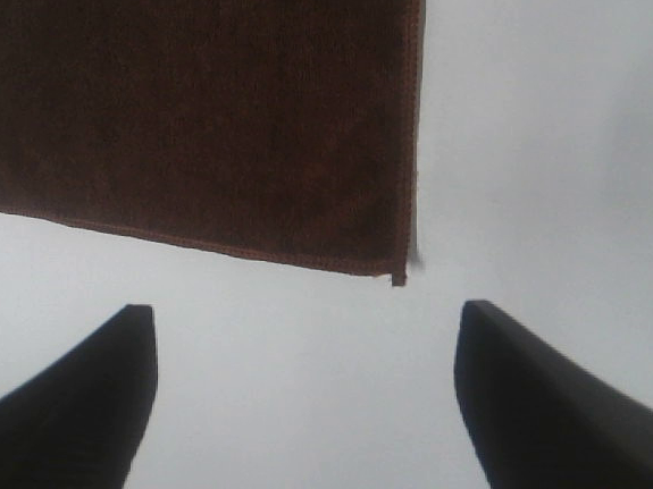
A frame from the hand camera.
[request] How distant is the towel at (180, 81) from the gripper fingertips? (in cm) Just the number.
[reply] 15.6
